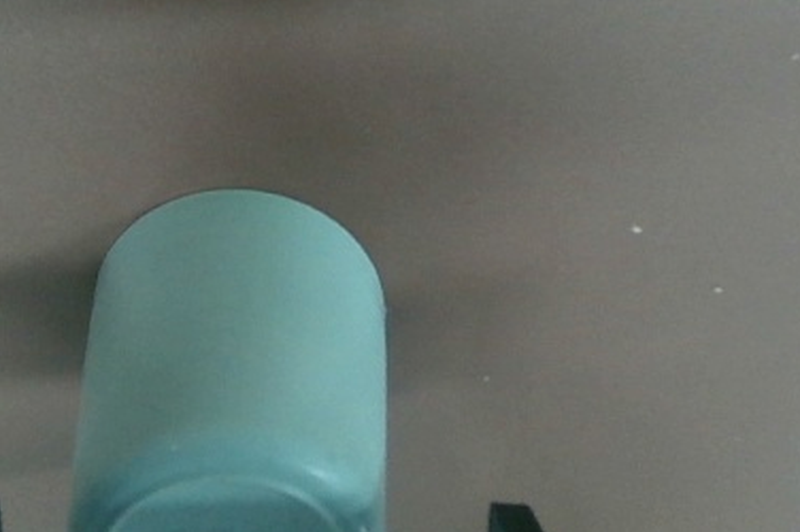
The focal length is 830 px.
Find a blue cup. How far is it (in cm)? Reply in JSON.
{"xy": [232, 394], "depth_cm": 14.4}
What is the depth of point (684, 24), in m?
0.190
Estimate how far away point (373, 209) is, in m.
0.206
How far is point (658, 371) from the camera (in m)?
0.231
